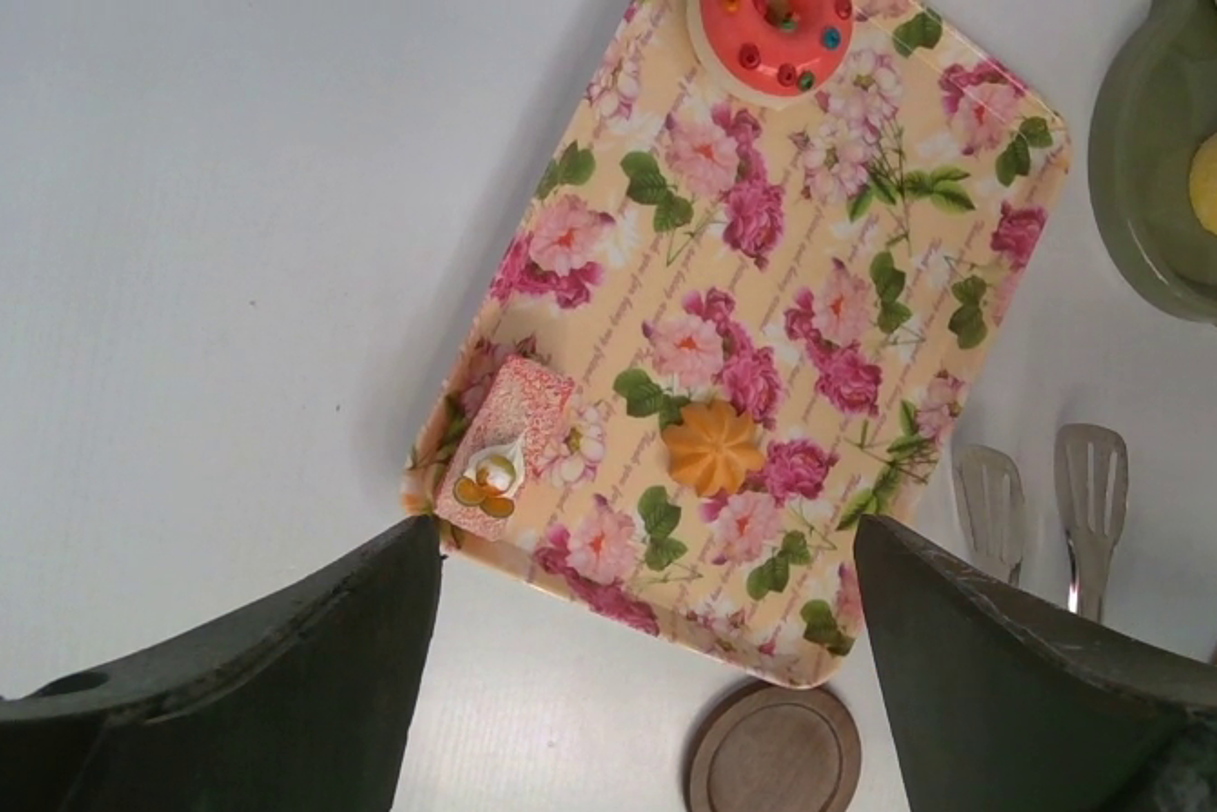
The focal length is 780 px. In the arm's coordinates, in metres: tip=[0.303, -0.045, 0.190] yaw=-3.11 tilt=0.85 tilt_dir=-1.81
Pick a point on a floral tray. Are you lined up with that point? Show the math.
Floral tray: at (767, 258)
Where the gripper would land if lowered straight down: (537, 462)
Gap right in the image ≈ 0.105 m
Gap up in the image ≈ 0.083 m
Image right, in the arm's axes = (cos(yaw), sin(yaw)) = (cos(-3.11), sin(-3.11)) = (-1.000, -0.032)
Image up, in the arm's axes = (-sin(yaw), cos(yaw)) = (0.032, -1.000)
Move = gap right × image right + gap up × image up = 0.105 × (-1.000, -0.032) + 0.083 × (0.032, -1.000) = (-0.102, -0.086) m
Target = tip + move = (0.303, -0.045) + (-0.102, -0.086) = (0.201, -0.131) m
Length of the move = √((-0.102)² + (-0.086)²) = 0.133 m
Lined up (within 0.02 m)? 0.133 ≥ 0.02, so no
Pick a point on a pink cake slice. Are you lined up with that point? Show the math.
Pink cake slice: at (520, 409)
Where the gripper would land if lowered straight down: (537, 462)
Gap right in the image ≈ -0.006 m
Gap up in the image ≈ 0.020 m
Image right, in the arm's axes = (cos(yaw), sin(yaw)) = (cos(-3.11), sin(-3.11)) = (-1.000, -0.032)
Image up, in the arm's axes = (-sin(yaw), cos(yaw)) = (0.032, -1.000)
Move = gap right × image right + gap up × image up = -0.006 × (-1.000, -0.032) + 0.020 × (0.032, -1.000) = (0.007, -0.020) m
Target = tip + move = (0.303, -0.045) + (0.007, -0.020) = (0.310, -0.065) m
Length of the move = √(0.007² + (-0.020)²) = 0.021 m
Lined up (within 0.02 m)? 0.021 ≥ 0.02, so no
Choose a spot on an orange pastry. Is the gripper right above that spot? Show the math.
Orange pastry: at (712, 453)
Where the gripper would land if lowered straight down: (537, 462)
Gap right in the image ≈ 0.076 m
Gap up in the image ≈ 0.000 m
Image right, in the arm's axes = (cos(yaw), sin(yaw)) = (cos(-3.11), sin(-3.11)) = (-1.000, -0.032)
Image up, in the arm's axes = (-sin(yaw), cos(yaw)) = (0.032, -1.000)
Move = gap right × image right + gap up × image up = 0.076 × (-1.000, -0.032) + 0.000 × (0.032, -1.000) = (-0.076, -0.002) m
Target = tip + move = (0.303, -0.045) + (-0.076, -0.002) = (0.227, -0.047) m
Length of the move = √((-0.076)² + (-0.002)²) = 0.076 m
Lined up (within 0.02 m)? 0.076 ≥ 0.02, so no
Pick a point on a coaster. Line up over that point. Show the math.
Coaster: at (778, 740)
Where the gripper would land if lowered straight down: (537, 462)
Gap right in the image ≈ 0.115 m
Gap up in the image ≈ -0.137 m
Image right, in the arm's axes = (cos(yaw), sin(yaw)) = (cos(-3.11), sin(-3.11)) = (-1.000, -0.032)
Image up, in the arm's axes = (-sin(yaw), cos(yaw)) = (0.032, -1.000)
Move = gap right × image right + gap up × image up = 0.115 × (-1.000, -0.032) + (-0.137) × (0.032, -1.000) = (-0.119, 0.133) m
Target = tip + move = (0.303, -0.045) + (-0.119, 0.133) = (0.184, 0.088) m
Length of the move = √((-0.119)² + 0.133²) = 0.178 m
Lined up before the move (within 0.02 m)? 0.178 ≥ 0.02, so no
